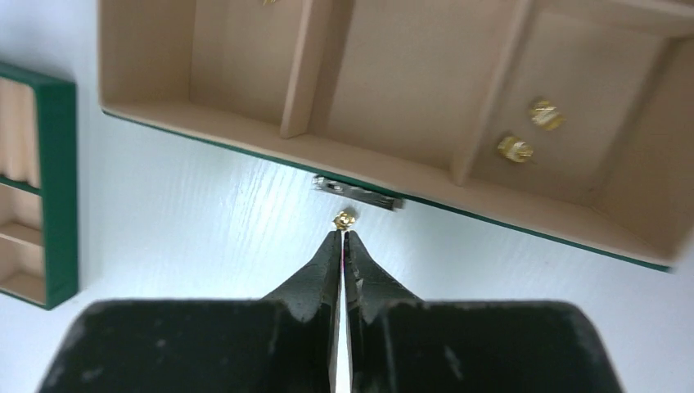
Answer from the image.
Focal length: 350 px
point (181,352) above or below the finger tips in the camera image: below
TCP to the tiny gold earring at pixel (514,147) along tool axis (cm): 4.3
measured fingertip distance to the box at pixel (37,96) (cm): 19.1
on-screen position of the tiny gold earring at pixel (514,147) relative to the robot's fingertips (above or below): above
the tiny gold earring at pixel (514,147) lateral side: right
